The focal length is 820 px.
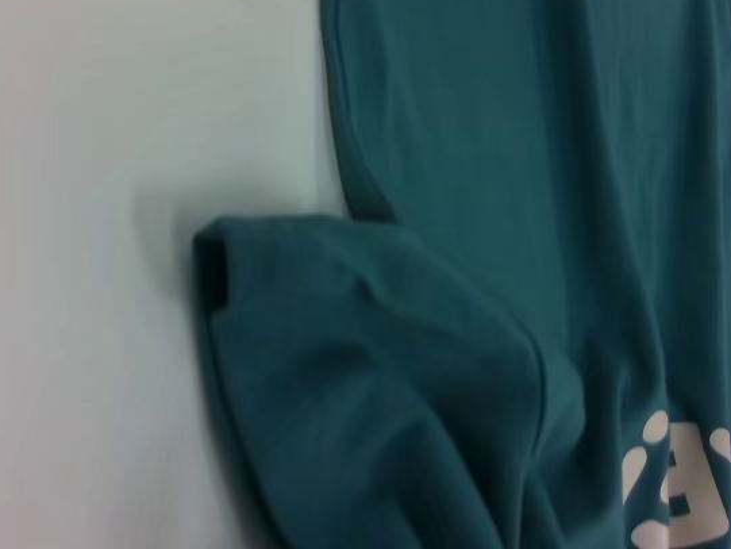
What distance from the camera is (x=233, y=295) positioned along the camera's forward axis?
0.581 feet

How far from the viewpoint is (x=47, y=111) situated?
0.501 feet

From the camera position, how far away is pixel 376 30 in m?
0.24

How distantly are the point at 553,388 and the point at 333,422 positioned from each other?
7.7 centimetres

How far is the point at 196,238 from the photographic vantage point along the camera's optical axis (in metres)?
0.18

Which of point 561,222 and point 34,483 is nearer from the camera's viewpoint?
point 34,483

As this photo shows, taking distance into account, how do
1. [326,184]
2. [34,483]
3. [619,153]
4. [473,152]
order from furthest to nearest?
[619,153] > [473,152] > [326,184] > [34,483]

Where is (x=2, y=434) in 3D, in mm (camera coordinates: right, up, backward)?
(-61, -27, -136)

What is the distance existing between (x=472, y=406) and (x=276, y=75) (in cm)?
10.2

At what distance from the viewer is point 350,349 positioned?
0.670ft

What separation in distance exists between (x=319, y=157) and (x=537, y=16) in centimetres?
15.9

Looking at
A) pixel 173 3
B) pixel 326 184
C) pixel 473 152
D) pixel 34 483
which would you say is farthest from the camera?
pixel 473 152

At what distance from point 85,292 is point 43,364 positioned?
0.63 inches

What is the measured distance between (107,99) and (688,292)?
32.6 centimetres

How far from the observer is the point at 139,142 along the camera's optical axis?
169 millimetres

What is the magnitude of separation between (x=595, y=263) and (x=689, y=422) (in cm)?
10.2

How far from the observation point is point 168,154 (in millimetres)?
175

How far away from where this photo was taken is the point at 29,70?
15.1 cm

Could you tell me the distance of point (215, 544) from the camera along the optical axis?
0.17 metres

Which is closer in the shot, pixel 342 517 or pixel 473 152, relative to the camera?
pixel 342 517

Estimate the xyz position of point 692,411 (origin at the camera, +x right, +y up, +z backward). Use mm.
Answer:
(145, -61, -375)

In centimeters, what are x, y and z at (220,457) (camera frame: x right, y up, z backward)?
(-3.0, -3.9, -17.2)

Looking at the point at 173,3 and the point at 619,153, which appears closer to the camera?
the point at 173,3
